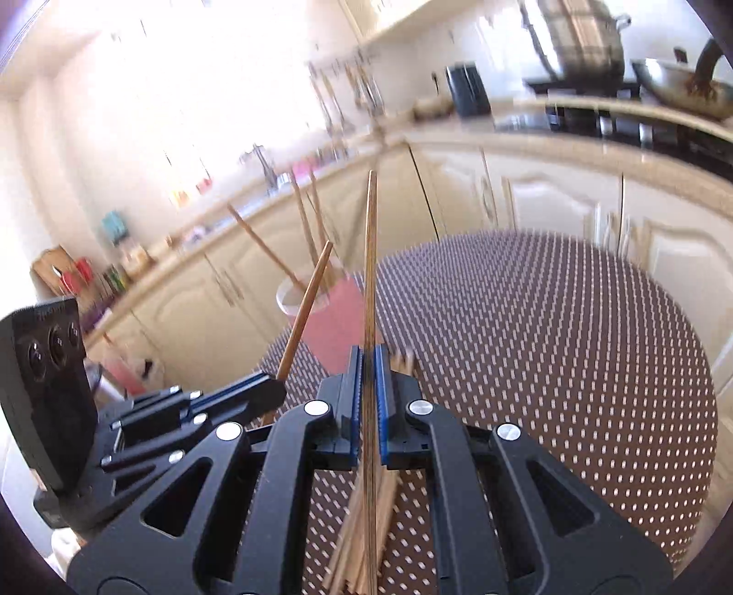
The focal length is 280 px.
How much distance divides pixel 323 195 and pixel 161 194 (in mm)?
990

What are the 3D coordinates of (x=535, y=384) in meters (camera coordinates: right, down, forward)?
(0.149, 0.089, 0.209)

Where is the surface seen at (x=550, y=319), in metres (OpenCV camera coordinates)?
(0.193, 0.037, 0.253)

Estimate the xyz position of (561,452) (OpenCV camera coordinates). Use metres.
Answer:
(0.150, 0.130, 0.151)

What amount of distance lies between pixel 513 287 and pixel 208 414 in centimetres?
32.8

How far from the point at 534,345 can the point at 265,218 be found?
91.1 centimetres

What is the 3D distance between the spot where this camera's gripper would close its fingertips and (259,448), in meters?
0.071

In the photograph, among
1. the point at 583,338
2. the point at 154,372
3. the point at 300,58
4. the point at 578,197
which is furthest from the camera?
the point at 300,58

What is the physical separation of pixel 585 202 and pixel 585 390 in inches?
16.93

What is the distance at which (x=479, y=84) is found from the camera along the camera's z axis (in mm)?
850

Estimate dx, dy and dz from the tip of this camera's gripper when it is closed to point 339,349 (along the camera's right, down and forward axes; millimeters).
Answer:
(-34, 37, 186)

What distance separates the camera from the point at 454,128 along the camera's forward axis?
82.3cm

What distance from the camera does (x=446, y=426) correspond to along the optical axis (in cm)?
7.0

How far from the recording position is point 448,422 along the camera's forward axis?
0.235 ft

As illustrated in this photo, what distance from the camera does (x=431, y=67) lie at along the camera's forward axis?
4.042 ft

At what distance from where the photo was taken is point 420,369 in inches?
10.86

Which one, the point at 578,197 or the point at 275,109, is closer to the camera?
the point at 578,197

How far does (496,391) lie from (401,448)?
0.639 feet

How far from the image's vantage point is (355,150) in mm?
1078

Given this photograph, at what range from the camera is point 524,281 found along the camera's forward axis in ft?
1.020

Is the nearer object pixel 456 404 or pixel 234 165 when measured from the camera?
pixel 456 404

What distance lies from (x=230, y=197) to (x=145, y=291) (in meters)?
0.716

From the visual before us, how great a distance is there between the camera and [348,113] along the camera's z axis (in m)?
1.368

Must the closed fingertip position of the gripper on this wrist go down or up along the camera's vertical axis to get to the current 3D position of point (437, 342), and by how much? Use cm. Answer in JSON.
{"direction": "down", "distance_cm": 2.6}

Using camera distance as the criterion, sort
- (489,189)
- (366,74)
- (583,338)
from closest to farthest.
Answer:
(583,338), (489,189), (366,74)

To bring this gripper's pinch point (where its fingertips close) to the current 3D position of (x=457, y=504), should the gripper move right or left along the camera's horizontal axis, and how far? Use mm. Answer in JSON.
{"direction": "right", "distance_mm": 18}

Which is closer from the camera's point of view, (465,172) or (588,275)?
(588,275)
